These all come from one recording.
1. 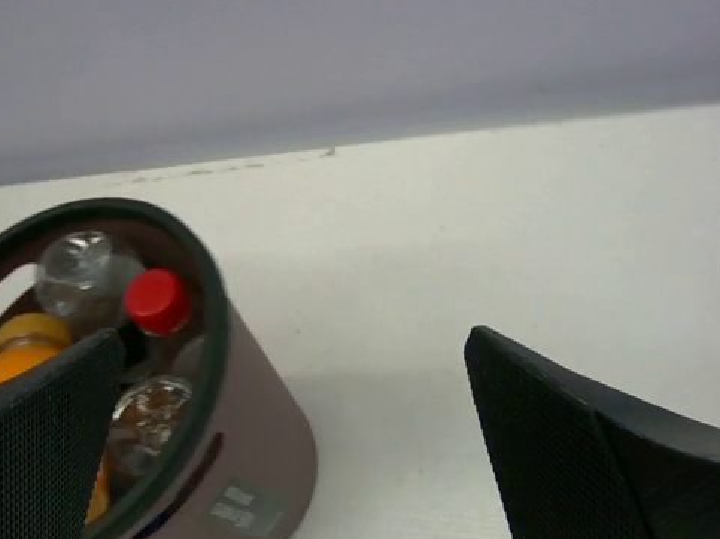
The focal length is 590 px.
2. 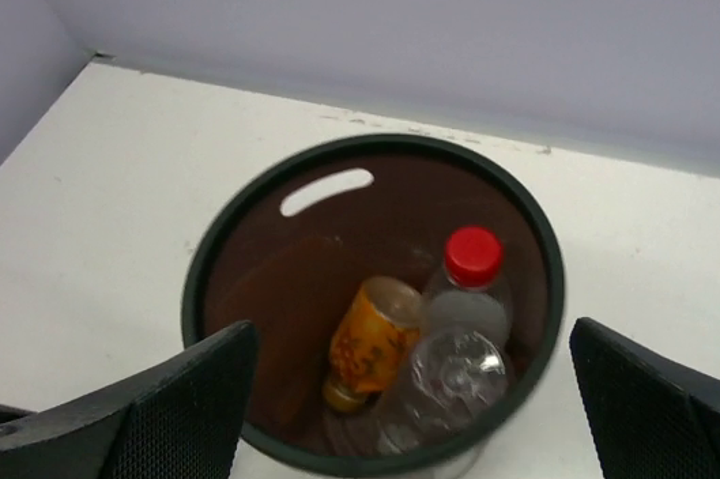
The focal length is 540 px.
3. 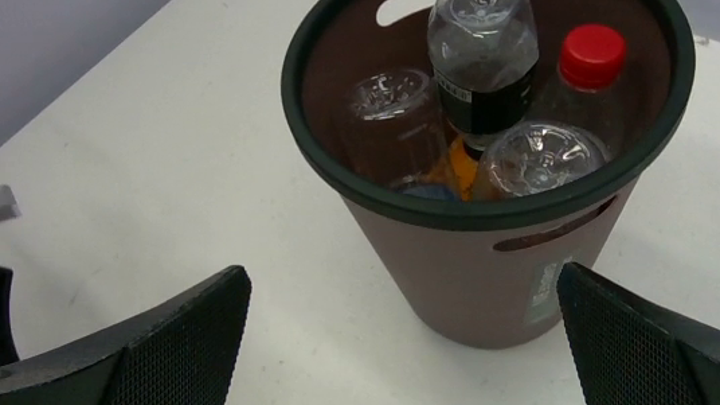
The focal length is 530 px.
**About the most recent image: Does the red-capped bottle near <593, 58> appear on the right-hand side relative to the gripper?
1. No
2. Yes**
2. Yes

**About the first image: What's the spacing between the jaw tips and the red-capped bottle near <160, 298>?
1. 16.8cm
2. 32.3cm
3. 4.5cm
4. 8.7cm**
1. 16.8cm

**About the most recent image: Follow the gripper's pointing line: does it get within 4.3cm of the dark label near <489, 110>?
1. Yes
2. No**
2. No

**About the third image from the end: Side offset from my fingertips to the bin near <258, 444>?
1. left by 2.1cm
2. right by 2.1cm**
1. left by 2.1cm

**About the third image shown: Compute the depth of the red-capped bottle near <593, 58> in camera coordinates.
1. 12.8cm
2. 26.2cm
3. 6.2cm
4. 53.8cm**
2. 26.2cm

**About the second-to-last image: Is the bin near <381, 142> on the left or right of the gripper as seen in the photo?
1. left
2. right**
1. left

